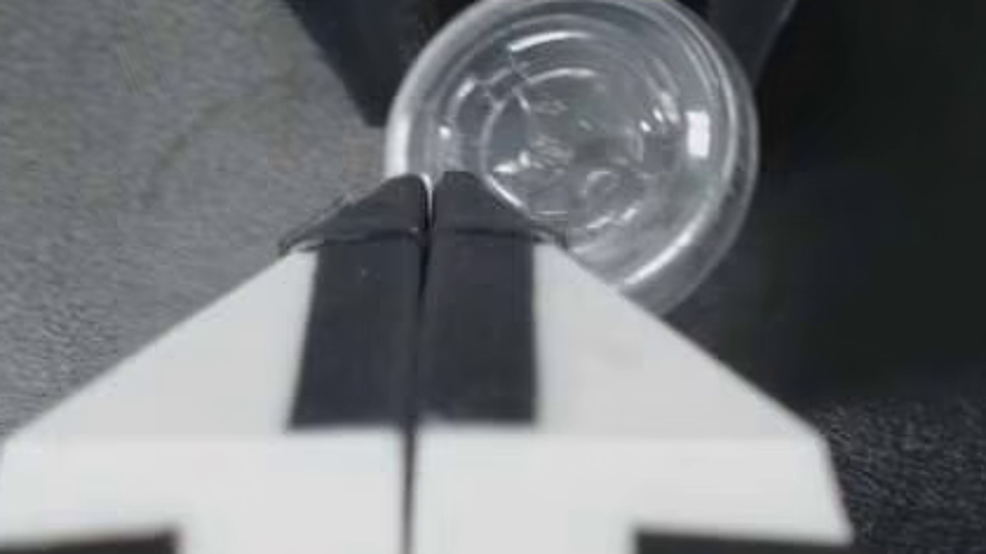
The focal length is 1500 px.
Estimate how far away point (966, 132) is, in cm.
19.8
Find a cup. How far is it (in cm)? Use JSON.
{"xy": [573, 127], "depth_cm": 17.4}
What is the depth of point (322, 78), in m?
0.235
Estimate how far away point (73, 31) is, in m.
0.254
